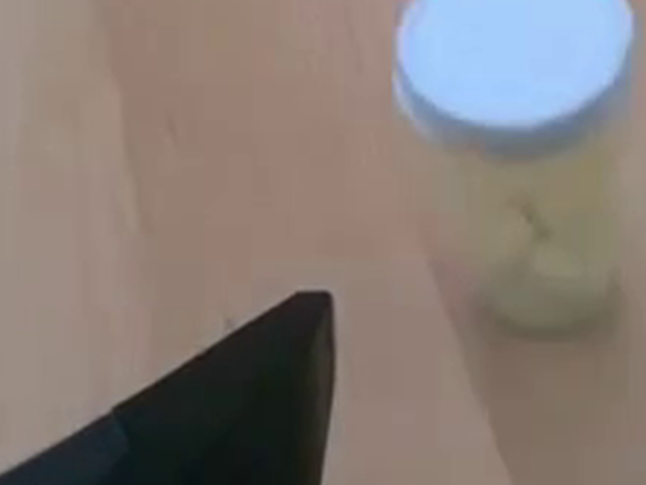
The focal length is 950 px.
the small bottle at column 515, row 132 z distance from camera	101 millimeters
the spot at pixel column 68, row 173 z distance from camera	188 millimeters
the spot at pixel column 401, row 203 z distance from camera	164 millimeters
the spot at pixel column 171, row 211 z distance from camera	177 millimeters
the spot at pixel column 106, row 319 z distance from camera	169 millimeters
